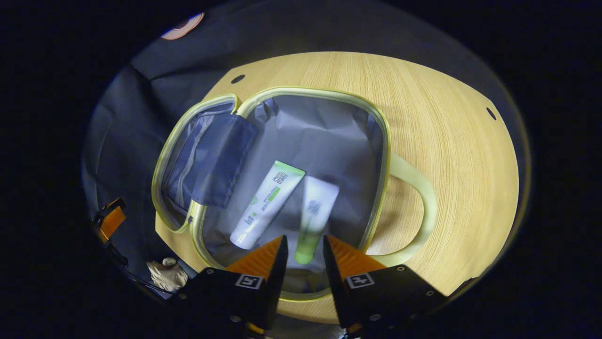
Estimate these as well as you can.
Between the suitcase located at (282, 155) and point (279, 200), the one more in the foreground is point (279, 200).
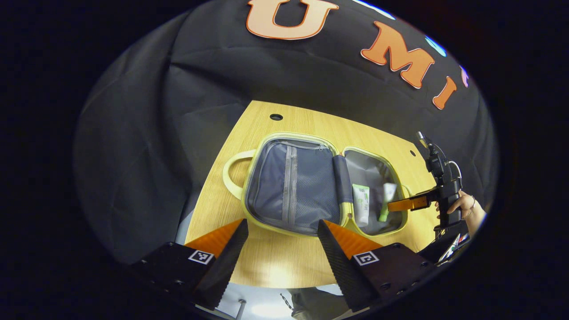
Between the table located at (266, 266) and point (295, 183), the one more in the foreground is the table located at (266, 266).
